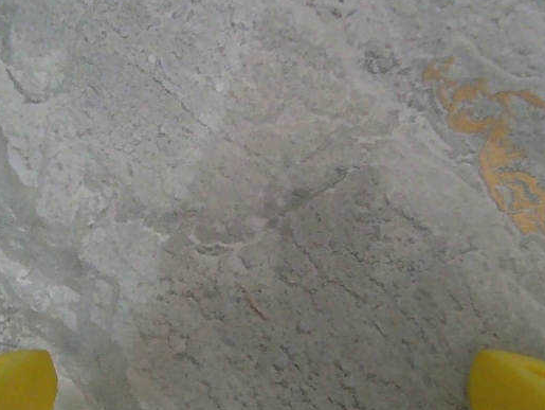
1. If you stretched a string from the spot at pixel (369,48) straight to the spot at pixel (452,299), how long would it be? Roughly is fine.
My estimate is 0.06 metres.
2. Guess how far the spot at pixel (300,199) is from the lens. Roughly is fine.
It's 0.10 metres away.
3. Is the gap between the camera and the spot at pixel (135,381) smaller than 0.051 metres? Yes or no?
No
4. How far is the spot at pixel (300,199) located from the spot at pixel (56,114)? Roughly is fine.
Best guess: 0.07 metres.
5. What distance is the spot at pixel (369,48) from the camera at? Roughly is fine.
0.10 metres or so.
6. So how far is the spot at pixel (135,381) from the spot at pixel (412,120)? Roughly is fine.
Around 0.09 metres, point to point.
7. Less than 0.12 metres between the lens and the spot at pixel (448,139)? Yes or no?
Yes
